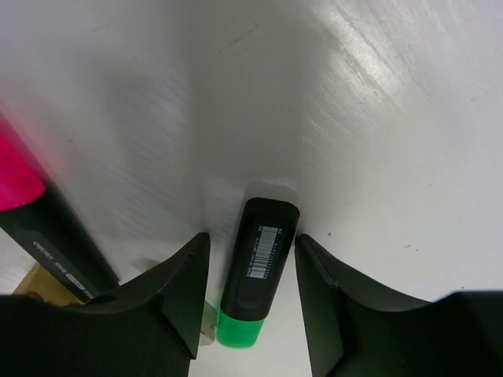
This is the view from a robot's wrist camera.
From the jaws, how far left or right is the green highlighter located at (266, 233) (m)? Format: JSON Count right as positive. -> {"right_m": 0.006}
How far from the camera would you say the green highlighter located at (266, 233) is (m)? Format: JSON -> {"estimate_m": 0.132}
